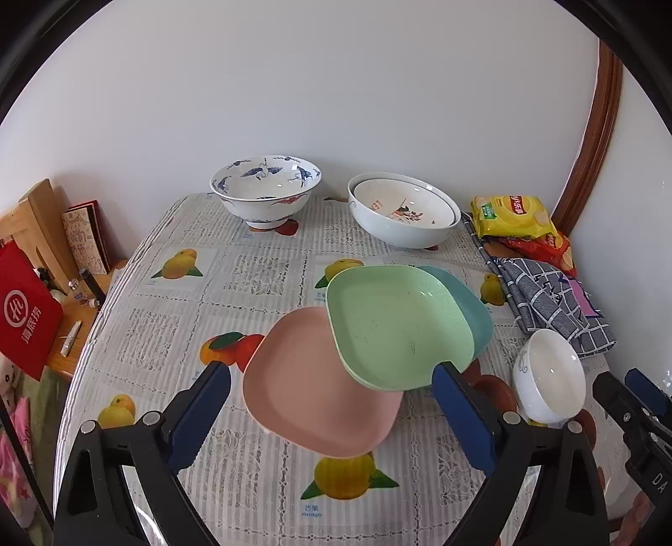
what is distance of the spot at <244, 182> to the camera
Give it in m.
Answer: 0.429 meters.
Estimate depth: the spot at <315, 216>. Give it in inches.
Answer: Depth: 17.8 inches.
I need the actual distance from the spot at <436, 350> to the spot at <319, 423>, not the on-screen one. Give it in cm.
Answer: Somewhere around 13.5 centimeters.
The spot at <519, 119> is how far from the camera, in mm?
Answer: The camera is 355 millimeters from the spot at <519, 119>.
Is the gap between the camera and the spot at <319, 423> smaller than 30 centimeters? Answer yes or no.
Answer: yes
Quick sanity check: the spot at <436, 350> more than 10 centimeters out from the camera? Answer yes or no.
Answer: yes
